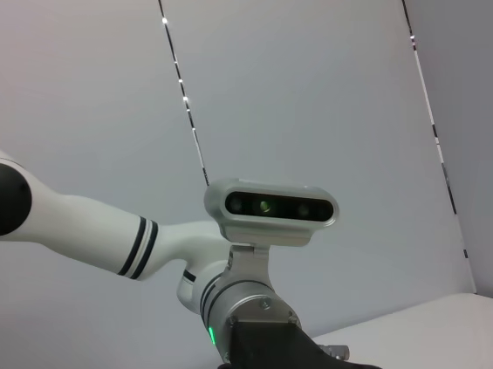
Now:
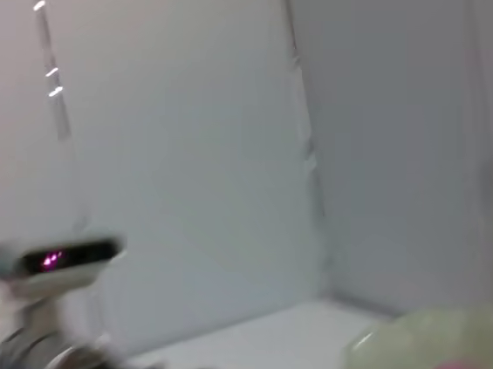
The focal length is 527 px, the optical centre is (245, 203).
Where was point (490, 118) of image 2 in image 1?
out of view
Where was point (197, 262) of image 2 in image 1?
[328, 261]
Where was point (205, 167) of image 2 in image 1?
[331, 167]
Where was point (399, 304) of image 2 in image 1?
out of view
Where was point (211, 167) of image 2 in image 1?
[337, 167]
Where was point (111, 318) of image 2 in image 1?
hidden
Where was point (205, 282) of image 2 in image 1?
[337, 281]
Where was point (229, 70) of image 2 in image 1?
[350, 68]
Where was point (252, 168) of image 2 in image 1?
[379, 165]
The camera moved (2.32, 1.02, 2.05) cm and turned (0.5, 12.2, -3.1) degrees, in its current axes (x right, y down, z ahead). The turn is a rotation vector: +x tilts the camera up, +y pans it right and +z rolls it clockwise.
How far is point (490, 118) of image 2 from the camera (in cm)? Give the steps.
In image 1: out of view, so can't triangulate
Depth by eye ≈ 56.3 cm
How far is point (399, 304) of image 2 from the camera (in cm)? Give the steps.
In image 1: out of view, so can't triangulate
Depth by eye ≈ 77.6 cm
